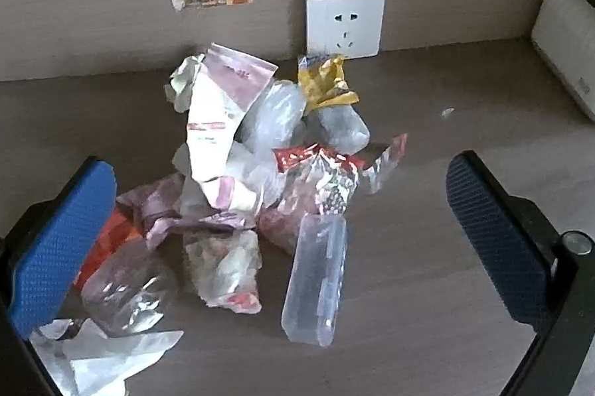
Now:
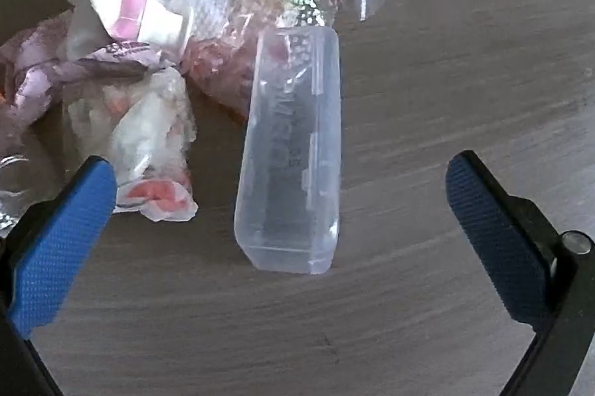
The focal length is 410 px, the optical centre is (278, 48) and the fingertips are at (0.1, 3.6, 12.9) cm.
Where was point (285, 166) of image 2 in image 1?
[311, 291]
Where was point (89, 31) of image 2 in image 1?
[197, 198]
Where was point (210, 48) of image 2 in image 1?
[273, 213]
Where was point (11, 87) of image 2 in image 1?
[140, 224]
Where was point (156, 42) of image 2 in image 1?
[240, 210]
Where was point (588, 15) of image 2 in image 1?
[560, 169]
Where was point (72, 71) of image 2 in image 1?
[186, 223]
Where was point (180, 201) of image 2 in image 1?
[253, 303]
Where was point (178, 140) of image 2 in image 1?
[253, 271]
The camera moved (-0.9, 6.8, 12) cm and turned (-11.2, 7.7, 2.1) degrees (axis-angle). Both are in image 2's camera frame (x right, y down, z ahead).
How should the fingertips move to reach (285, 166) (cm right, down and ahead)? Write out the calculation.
Match in image 1: (311, 291)
Lens distortion: too large to triangulate
Estimated depth ~ 12.2 cm
Right of the camera = (x - centre x) * depth / focal length = (285 - 278) * 12.2 / 410 = 0.2 cm
Down from the camera = (y - centre y) * depth / focal length = (166 - 48) * 12.2 / 410 = 3.5 cm
From the fingertips = (right, down, depth) - fingertips = (0.2, 3.5, 12.2) - (0.1, 3.6, 12.9) = (0.1, -0.1, -0.7) cm
Would closing now pinch that exact spot? yes
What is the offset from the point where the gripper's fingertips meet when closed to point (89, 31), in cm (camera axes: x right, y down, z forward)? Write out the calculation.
Match in image 1: (197, 198)
Lens distortion: too large to triangulate
Estimated depth ~ 17.7 cm
Right of the camera ~ -8.9 cm
Down from the camera ~ -0.8 cm
From the fingertips = (right, down, depth) - fingertips = (-8.9, -0.8, 17.7) - (0.1, 3.6, 12.9) = (-9.0, -4.4, 4.8) cm
Would closing now pinch that exact spot? no
